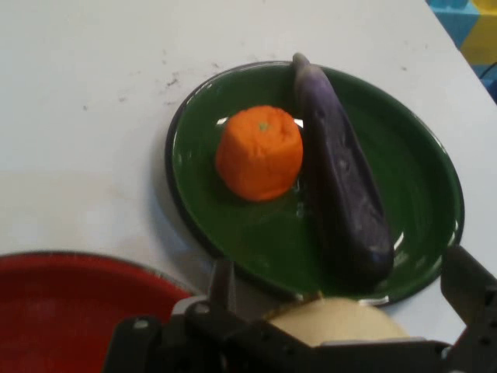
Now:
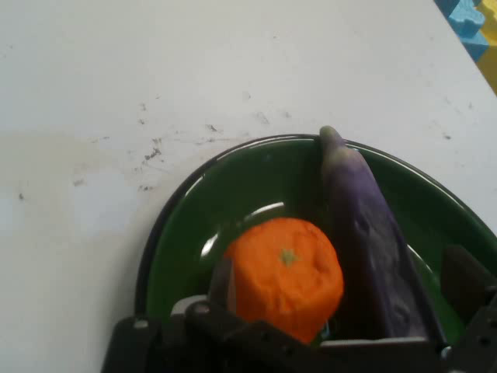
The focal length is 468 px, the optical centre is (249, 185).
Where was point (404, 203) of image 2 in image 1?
[360, 109]
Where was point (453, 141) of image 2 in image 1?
[408, 71]
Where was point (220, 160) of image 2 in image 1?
[219, 77]
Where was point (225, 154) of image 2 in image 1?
[222, 74]
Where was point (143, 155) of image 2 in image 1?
[165, 83]
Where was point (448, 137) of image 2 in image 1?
[404, 69]
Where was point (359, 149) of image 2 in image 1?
[321, 68]
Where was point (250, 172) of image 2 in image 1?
[242, 88]
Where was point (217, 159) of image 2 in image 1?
[216, 77]
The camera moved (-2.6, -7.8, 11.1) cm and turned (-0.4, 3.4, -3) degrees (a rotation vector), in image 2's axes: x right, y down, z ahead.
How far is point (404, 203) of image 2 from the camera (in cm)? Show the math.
Match in image 1: (360, 109)
Lens distortion: small
Without the rotation = (360, 109) rotated by (0.4, -3.4, 3) degrees = (335, 112)
Parallax in y = 112 - 203 = -91 px
Pixels from centre = 112 - 185 = -73 px
Depth = (focal length * move down - pixels from centre * move ahead) / parallax = (468 * (-7.8) - (-73) * 11.1) / (-91) = (-3650.4 - (-810.3)) / (-91) = -2840.1 / (-91) = 31.2 cm
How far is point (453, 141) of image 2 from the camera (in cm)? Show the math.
Match in image 1: (408, 71)
Lens distortion: small
Without the rotation = (408, 71) rotated by (0.4, -3.4, 3) degrees = (384, 77)
Parallax in x = 384 - 453 = -69 px
Pixels from centre = 384 - 249 = 135 px
Depth = (focal length * move right - pixels from centre * move ahead) / parallax = (468 * (-2.6) - 135 * 11.1) / (-69) = (-1216.8 - 1498.5) / (-69) = -2715.3 / (-69) = 39.4 cm
